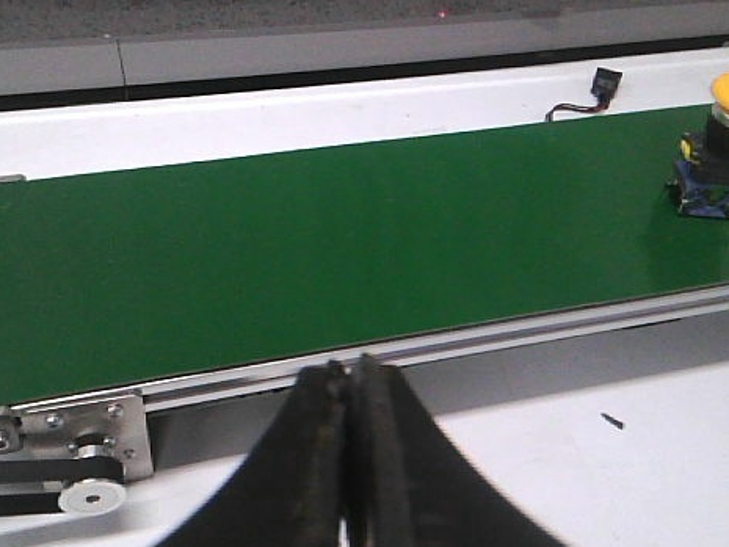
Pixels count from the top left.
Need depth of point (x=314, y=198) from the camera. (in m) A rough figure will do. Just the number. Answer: 0.43
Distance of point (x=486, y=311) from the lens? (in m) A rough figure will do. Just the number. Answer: 0.37
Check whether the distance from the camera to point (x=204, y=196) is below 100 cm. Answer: Yes.
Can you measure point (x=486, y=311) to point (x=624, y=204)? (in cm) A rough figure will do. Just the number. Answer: 12
